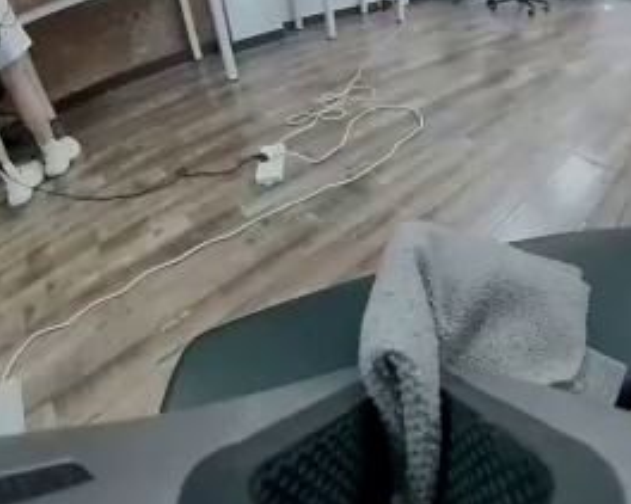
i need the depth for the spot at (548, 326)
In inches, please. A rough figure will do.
About 4 inches.

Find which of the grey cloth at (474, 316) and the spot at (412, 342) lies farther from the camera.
The grey cloth at (474, 316) sits farther back.

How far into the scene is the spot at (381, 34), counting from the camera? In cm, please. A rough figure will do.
That's 240 centimeters.

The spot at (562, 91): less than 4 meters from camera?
yes

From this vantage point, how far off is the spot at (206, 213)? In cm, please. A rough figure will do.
It's roughly 124 centimeters from the lens.

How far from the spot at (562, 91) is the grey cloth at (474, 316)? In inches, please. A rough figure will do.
The distance is about 78 inches.

